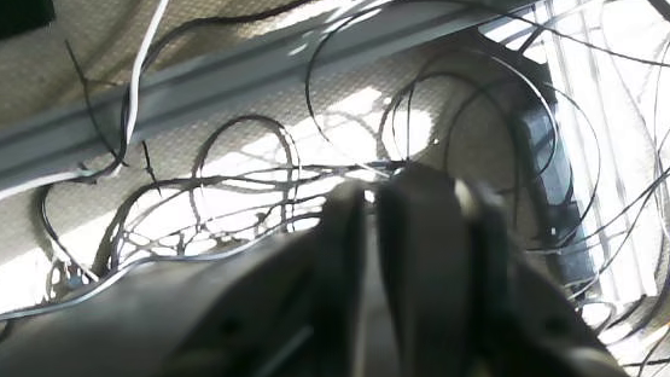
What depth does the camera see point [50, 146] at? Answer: Estimated at 30.3 inches.
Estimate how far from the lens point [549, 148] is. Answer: The depth is 27.7 inches.
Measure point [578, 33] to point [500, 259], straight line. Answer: Just about 26.2 inches.
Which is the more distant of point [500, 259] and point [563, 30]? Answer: It's point [563, 30].
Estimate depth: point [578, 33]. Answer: The depth is 27.1 inches.
